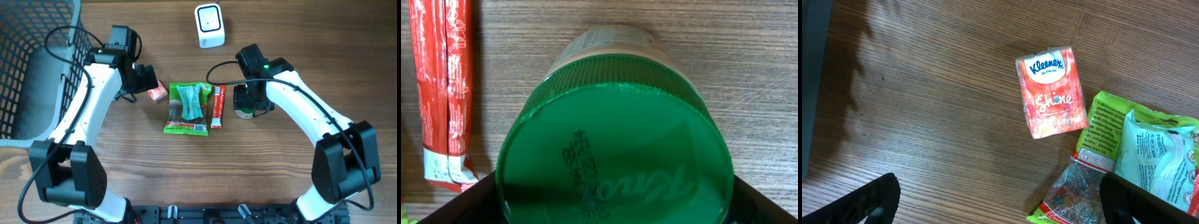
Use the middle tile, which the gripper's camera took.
Camera frame vertical offset sign from the tool axis for the red sachet at pixel (x=444, y=50) = up
forward fingertip travel left to the red sachet at pixel (x=444, y=50) (centimetres) = 6.4
